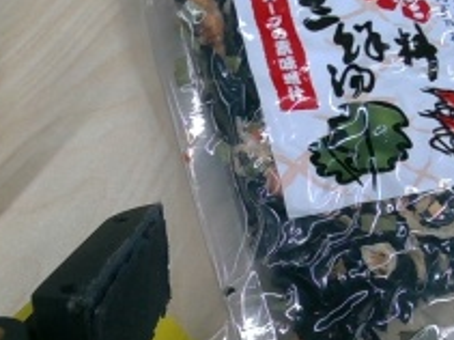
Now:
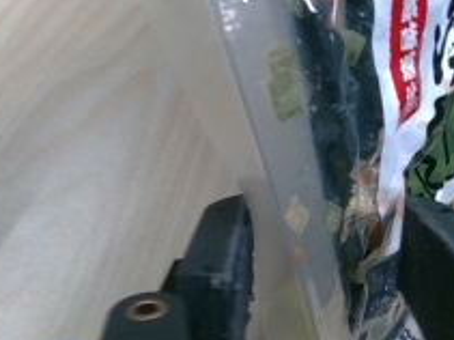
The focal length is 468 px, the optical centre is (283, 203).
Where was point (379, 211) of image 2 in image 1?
moved
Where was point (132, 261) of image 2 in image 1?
[184, 180]
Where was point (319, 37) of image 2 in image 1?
moved
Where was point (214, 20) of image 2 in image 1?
moved
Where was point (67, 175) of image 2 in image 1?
[135, 86]
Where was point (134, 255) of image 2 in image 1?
[187, 174]
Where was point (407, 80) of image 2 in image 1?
moved
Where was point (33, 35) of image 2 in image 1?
out of view
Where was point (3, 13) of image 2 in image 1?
out of view
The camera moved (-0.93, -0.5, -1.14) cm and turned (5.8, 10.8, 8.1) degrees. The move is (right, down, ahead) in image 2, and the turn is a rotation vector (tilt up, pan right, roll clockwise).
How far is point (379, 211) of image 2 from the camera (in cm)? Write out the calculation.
Same point in image 1: it moved, so can't triangulate
Estimated depth ≈ 10.2 cm
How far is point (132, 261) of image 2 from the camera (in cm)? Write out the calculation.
Same point in image 1: (184, 180)
Lens distortion: small
Corrected for the turn = (184, 180) rotated by (-5.8, -10.8, -8.1) degrees = (88, 249)
Disparity in x = 88 - 132 = -44 px
Pixels from centre = 88 - 283 = -195 px
Depth = (focal length × move right - pixels from centre × move ahead) / disparity = (468 × (-0.93) - (-195) × (-1.14)) / (-44) = (-435.24 - 222.3) / (-44) = -657.54 / (-44) = 14.9 cm
